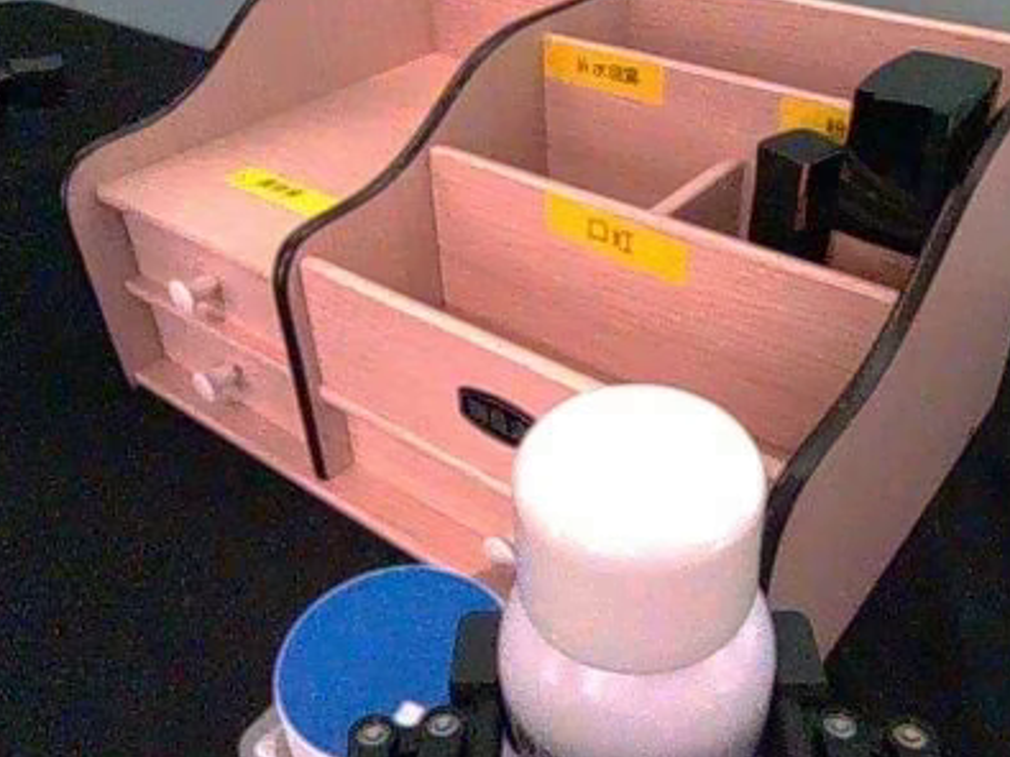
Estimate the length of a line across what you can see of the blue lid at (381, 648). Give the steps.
True size ≈ 5.2 cm
Edges: (277, 705), (488, 591)
Size in the image = √((488 − 277)² + (705 − 591)²) = 240 px
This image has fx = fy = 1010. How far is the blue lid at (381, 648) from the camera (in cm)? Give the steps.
Distance from the camera = focal length × true size ÷ size in the image = 1010 × 5.2 ÷ 240 = 21.9 cm
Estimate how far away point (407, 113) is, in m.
0.402
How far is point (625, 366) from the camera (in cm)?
31.2
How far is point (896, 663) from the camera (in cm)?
28.1
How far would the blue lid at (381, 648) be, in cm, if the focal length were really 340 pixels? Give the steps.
Distance from the camera = focal length × true size ÷ size in the image = 340 × 5.2 ÷ 240 = 7.4 cm
